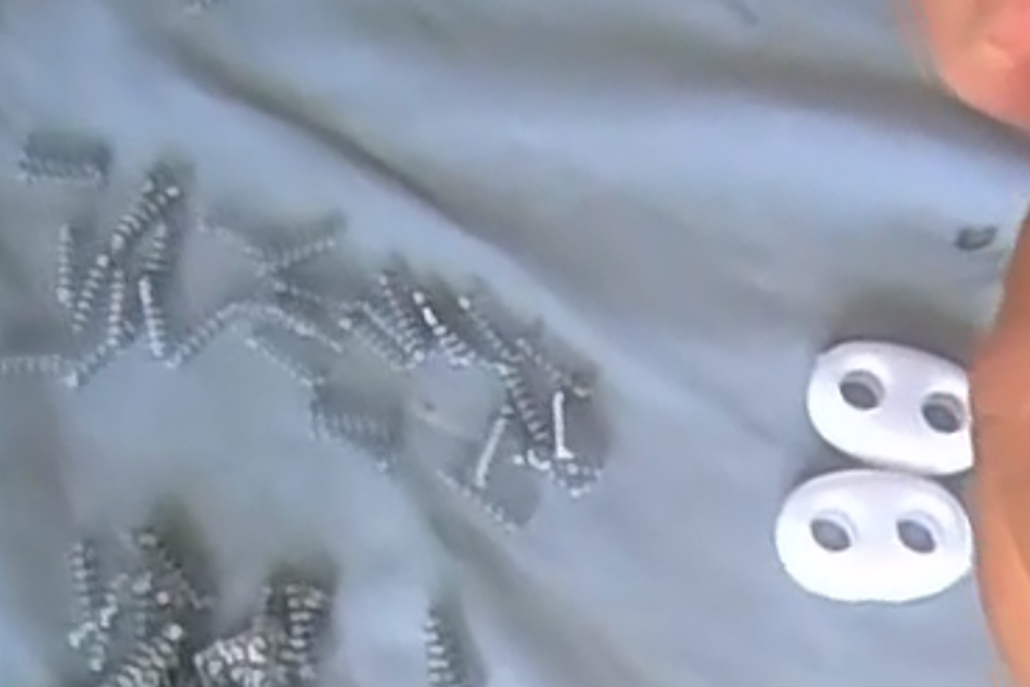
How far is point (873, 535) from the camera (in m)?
0.20
